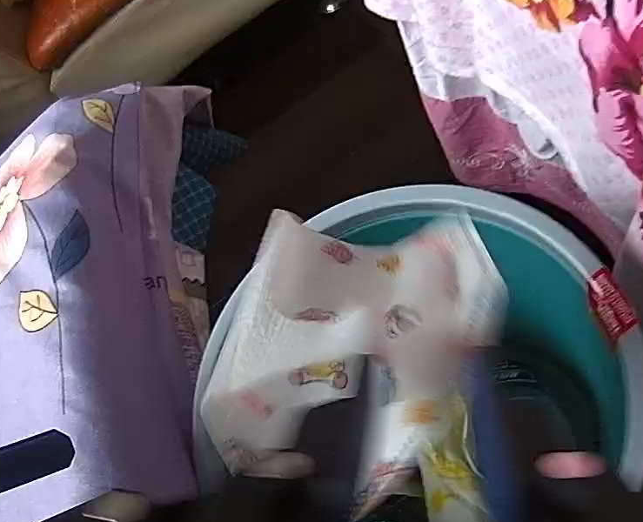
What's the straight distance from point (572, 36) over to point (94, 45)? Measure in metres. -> Looks like 0.948 m.
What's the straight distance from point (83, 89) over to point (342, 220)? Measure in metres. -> Looks like 0.907 m.
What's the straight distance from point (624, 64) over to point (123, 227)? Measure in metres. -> Looks like 0.335 m.
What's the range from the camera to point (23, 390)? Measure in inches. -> About 11.6 in from the camera.
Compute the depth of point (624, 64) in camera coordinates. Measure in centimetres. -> Its depth is about 18.3 cm.
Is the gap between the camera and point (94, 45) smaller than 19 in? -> No
